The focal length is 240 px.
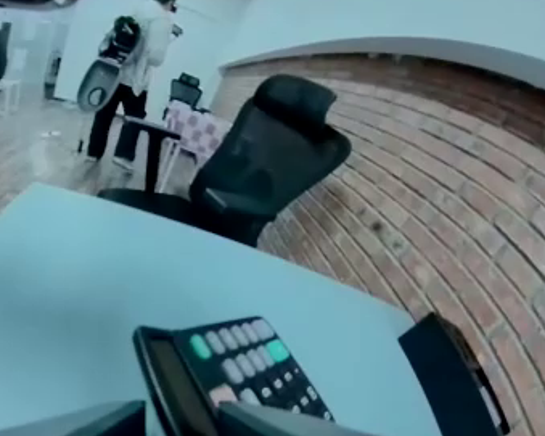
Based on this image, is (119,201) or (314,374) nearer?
(314,374)

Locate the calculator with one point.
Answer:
[253, 364]

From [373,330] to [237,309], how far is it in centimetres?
26.4

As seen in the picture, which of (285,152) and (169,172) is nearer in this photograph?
(285,152)

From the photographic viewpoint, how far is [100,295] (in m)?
0.131

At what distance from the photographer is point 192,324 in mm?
165

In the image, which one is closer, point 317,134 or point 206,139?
point 317,134

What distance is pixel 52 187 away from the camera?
19.4 cm

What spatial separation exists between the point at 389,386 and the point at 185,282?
11.53 inches

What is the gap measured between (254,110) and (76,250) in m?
0.980

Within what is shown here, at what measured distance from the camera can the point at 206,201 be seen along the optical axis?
505 millimetres

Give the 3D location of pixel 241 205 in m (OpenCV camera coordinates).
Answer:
(-0.065, -0.029, 0.537)

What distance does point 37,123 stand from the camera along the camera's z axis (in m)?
1.948

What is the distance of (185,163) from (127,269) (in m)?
3.008

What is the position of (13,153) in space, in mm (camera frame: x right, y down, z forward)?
(-1980, -709, 1262)

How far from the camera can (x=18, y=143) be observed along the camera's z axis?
55.39 inches

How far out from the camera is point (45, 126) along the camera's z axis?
6.495 ft

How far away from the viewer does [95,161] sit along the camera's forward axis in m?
1.839
